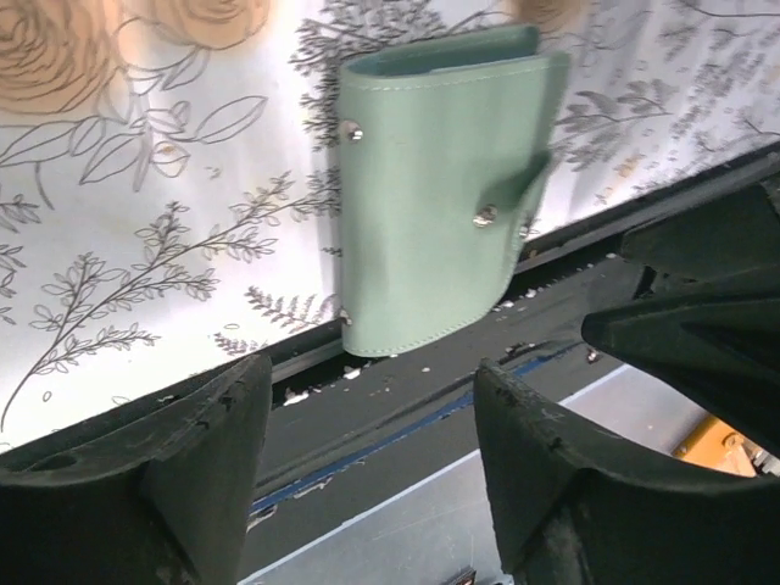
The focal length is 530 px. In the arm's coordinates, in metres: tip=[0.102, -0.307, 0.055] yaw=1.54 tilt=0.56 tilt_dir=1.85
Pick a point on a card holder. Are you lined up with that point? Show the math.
Card holder: pixel (450, 100)
Where the gripper would land: (299, 276)
Offset right in the picture ≈ 0.043 m
Offset up in the picture ≈ 0.058 m
Picture right, in the arm's axes = (cos(yaw), sin(yaw)) = (cos(1.54), sin(1.54)) = (0.031, 1.000)
Picture up, in the arm's axes = (-sin(yaw), cos(yaw)) = (-1.000, 0.031)
Move = offset right × picture right + offset up × picture up = 0.043 × (0.031, 1.000) + 0.058 × (-1.000, 0.031) = (-0.057, 0.045) m
Target = tip + move = (0.102, -0.307) + (-0.057, 0.045) = (0.045, -0.262) m
Distance to move = √((-0.057)² + 0.045²) = 0.073 m
Lined up (within 0.02 m)? 0.073 ≥ 0.02, so no
